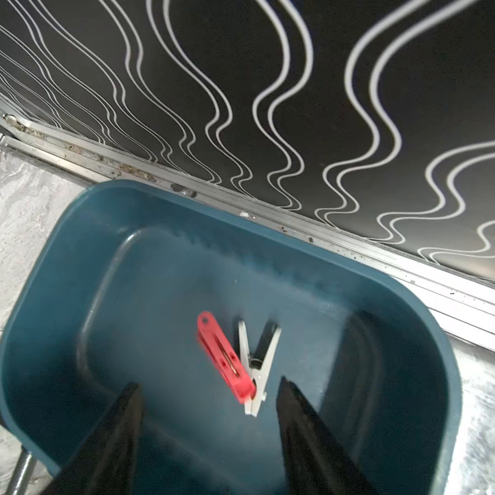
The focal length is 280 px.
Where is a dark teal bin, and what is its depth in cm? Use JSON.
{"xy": [68, 239], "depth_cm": 20.7}
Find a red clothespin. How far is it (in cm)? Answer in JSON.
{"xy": [225, 358], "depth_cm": 19.5}
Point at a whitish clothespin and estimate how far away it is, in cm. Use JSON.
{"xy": [267, 364], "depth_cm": 19.6}
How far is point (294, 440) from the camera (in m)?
0.087
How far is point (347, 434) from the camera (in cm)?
17.9
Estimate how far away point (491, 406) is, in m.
0.166
